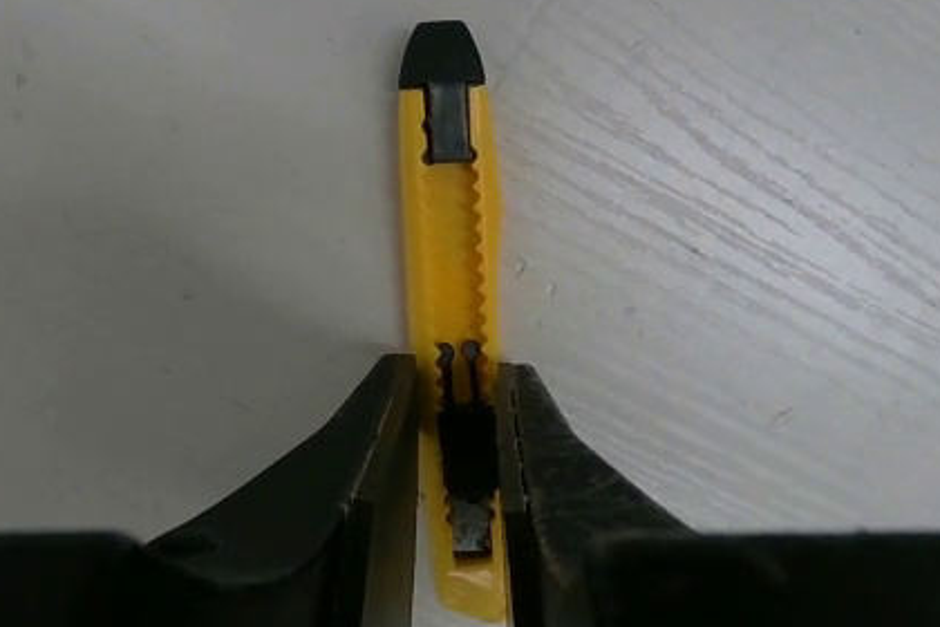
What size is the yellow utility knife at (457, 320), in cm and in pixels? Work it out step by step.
Physical span ~ 10.2 cm
Edge pixels: (441, 22), (473, 615)
Span in the image = sqrt((473 - 441)**2 + (615 - 22)**2) = 594 px
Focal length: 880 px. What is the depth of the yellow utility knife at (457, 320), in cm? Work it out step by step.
Depth = focal length * physical span / span in the image = 880 * 10.2 / 594 = 15.1 cm
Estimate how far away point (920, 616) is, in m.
0.032
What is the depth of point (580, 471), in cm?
9.4
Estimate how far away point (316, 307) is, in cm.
15.0
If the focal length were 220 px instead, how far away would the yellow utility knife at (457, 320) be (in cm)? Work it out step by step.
Depth = focal length * physical span / span in the image = 220 * 10.2 / 594 = 3.8 cm
